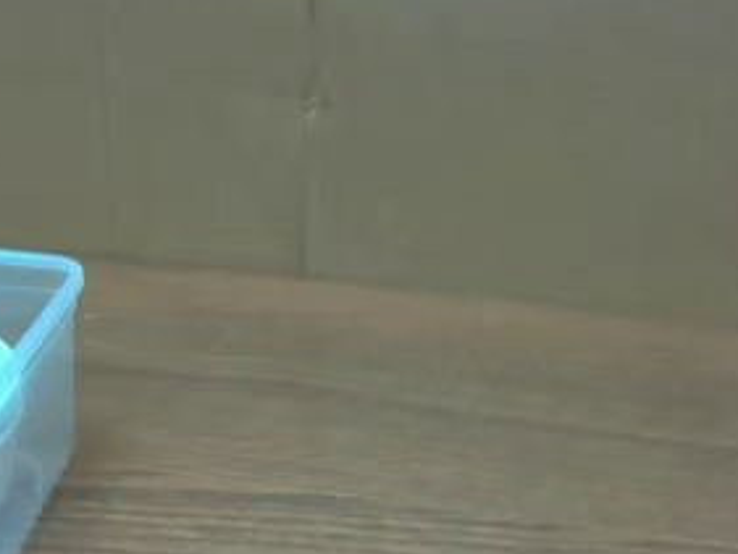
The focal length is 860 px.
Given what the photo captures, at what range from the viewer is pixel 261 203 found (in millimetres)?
626

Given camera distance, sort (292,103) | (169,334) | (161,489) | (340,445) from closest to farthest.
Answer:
1. (161,489)
2. (340,445)
3. (169,334)
4. (292,103)

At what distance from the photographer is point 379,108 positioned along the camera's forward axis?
59.0 cm

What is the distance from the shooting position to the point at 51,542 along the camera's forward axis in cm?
36.5

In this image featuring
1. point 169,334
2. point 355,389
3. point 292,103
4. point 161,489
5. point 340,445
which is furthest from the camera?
point 292,103

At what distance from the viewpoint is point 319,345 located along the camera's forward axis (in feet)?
1.800

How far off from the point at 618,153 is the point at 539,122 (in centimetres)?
5.7

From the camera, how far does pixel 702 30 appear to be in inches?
21.64

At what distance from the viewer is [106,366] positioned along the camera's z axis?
0.505m

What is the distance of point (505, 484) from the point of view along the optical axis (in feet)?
1.406

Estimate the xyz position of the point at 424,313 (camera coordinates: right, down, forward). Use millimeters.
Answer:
(38, 26, 606)

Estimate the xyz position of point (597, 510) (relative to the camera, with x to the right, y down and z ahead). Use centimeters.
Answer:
(11.1, 11.4, 41.4)

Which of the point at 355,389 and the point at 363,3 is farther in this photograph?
the point at 363,3

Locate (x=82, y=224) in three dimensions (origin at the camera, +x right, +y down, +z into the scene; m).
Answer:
(-0.220, -0.040, 0.646)

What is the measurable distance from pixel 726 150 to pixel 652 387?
0.559 feet

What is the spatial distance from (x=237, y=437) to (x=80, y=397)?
98mm

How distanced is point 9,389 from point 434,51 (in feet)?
1.224

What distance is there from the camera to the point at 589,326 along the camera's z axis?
0.602 metres

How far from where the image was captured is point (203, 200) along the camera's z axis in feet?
2.062

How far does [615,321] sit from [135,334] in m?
0.334

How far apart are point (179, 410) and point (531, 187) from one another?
0.289 metres

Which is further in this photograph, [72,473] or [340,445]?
[340,445]

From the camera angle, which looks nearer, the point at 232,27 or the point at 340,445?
the point at 340,445
